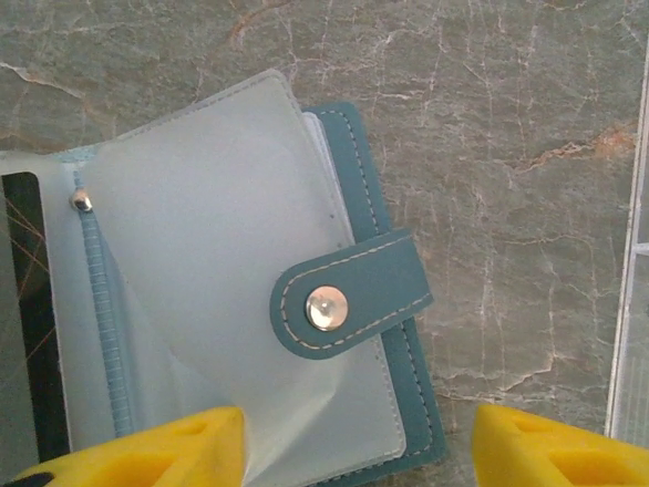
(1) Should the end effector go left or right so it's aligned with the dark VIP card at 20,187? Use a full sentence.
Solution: To reach the dark VIP card at 20,187, the hand has to go left.
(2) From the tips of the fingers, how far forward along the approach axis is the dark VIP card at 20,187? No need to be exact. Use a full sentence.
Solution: The fingertips would draw level with the dark VIP card at 20,187 after a forward move of 3 cm.
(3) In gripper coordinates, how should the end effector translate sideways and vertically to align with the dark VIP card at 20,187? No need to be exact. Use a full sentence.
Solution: Aligning the claw with the dark VIP card at 20,187 in gripper coordinates takes 8 cm to the left and 4 cm up.
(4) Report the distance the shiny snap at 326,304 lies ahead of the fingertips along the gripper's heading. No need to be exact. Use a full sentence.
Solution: The gripper's remaining advance to be level with the shiny snap at 326,304 is 1 cm.
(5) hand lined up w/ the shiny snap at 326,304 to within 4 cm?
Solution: Yes
